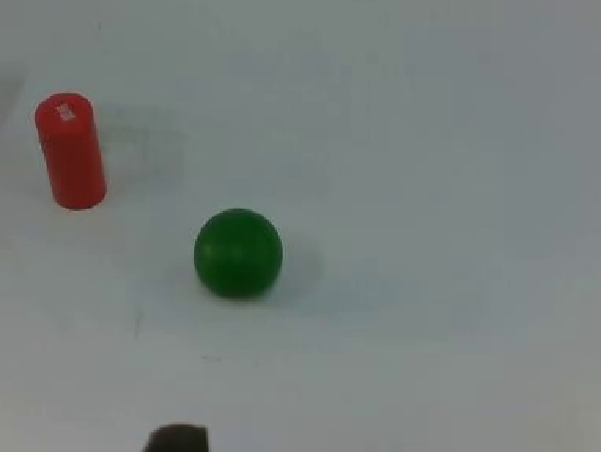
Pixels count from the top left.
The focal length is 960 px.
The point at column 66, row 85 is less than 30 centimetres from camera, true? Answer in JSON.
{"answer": false}
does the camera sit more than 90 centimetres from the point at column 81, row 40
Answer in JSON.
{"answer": false}
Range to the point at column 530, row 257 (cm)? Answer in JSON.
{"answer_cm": 49.9}
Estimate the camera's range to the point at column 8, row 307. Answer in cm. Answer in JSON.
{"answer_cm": 46.1}
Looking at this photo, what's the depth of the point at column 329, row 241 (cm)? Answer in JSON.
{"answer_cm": 49.9}
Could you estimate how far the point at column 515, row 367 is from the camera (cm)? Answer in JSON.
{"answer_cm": 45.5}
